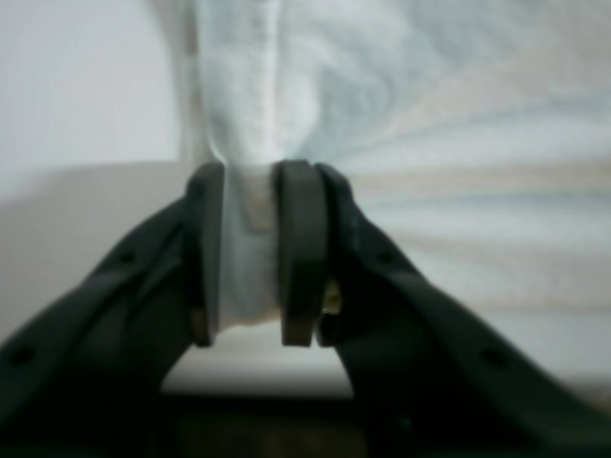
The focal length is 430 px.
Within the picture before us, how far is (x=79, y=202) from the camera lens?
4.74 inches

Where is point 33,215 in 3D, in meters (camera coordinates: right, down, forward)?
(-0.084, -0.004, 0.123)

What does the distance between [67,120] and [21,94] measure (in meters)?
0.015

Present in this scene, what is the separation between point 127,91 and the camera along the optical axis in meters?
0.109

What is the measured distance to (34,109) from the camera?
113 mm

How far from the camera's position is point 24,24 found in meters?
0.106

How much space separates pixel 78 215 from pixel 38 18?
5.5 centimetres

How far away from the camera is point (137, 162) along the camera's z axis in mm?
115

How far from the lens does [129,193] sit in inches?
4.65

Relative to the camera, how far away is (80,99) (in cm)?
11.1

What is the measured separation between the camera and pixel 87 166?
11.7 cm

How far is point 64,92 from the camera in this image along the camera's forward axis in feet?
0.364

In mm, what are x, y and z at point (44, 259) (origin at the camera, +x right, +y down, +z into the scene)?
(-83, 10, 128)

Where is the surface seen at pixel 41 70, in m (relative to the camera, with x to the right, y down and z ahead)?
(-0.073, -0.044, 0.110)
